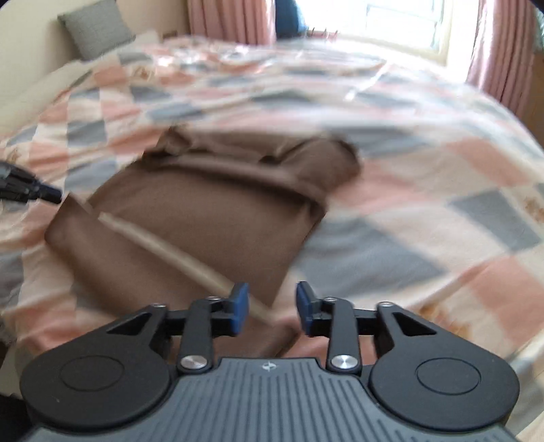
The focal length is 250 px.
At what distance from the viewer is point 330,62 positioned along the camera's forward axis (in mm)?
848

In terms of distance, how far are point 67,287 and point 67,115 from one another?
66.1 cm

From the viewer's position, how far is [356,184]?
365mm

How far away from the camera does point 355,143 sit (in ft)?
1.42

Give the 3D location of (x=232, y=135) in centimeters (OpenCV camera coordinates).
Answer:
(-7.0, -18.5, 46.5)

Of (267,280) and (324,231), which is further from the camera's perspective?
(324,231)

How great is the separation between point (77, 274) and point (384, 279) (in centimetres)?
37.2

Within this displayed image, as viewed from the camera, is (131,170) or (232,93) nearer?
(131,170)

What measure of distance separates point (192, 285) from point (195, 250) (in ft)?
0.14

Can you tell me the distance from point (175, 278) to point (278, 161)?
237 millimetres

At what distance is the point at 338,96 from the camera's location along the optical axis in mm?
605

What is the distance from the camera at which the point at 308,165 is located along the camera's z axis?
1.154 feet

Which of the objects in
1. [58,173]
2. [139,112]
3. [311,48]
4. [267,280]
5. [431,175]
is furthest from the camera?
[311,48]

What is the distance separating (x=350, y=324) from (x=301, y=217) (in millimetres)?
230

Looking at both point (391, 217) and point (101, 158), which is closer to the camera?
point (391, 217)

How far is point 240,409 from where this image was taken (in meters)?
0.04

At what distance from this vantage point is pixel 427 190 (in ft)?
1.13

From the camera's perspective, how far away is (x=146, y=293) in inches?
9.29

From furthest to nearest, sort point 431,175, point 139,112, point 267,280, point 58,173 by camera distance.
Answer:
1. point 139,112
2. point 58,173
3. point 431,175
4. point 267,280

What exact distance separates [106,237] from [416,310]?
384mm

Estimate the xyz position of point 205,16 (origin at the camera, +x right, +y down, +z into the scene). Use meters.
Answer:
(-0.515, -1.733, 1.461)

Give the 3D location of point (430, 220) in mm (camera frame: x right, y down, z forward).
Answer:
(225, -15, 303)

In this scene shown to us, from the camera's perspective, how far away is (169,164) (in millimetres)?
408
